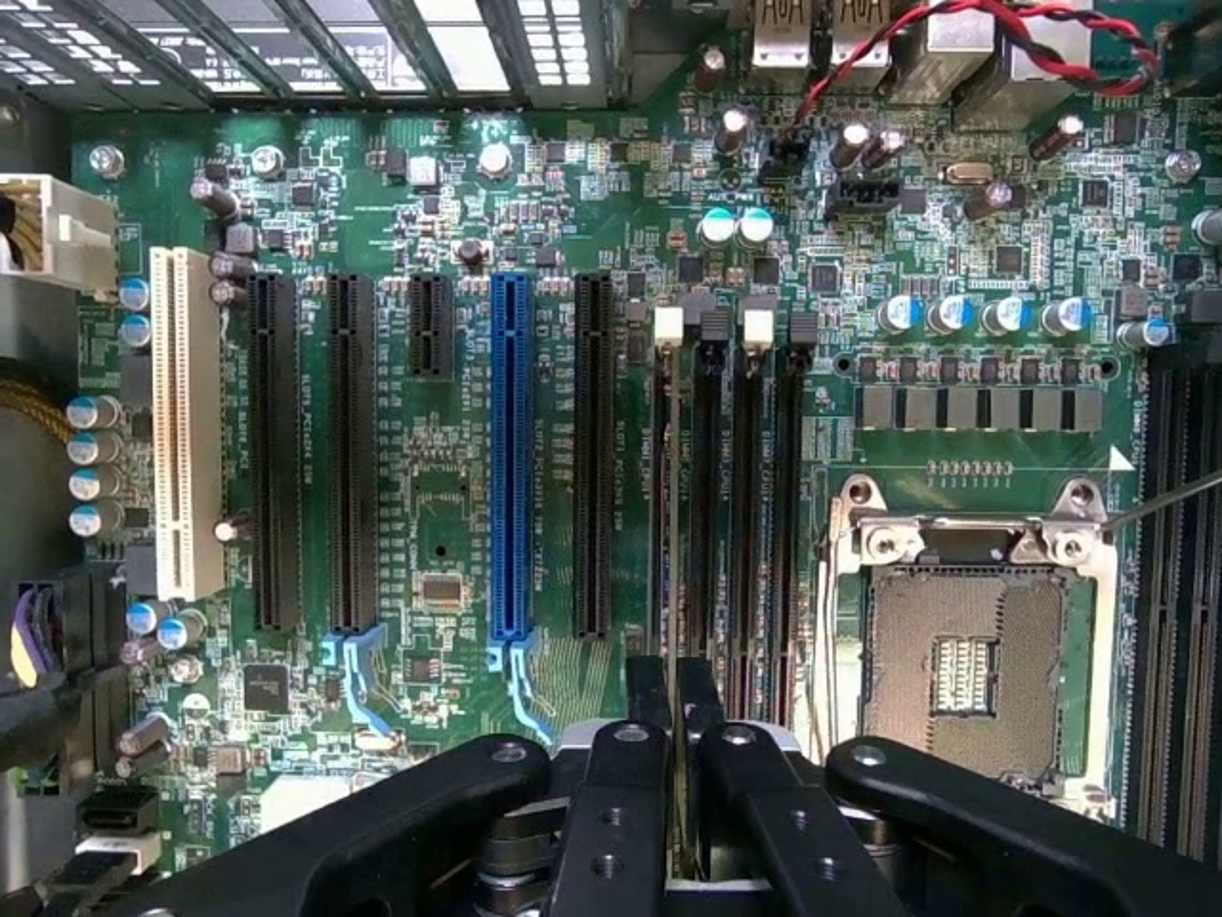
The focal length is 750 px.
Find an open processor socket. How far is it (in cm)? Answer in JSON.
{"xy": [972, 660], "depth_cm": 19.2}
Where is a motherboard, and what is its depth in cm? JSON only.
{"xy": [445, 518], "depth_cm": 19.6}
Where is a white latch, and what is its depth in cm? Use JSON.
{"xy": [669, 321], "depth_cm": 17.3}
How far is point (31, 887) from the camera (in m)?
0.197
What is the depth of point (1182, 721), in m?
0.192
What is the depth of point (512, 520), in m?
0.187
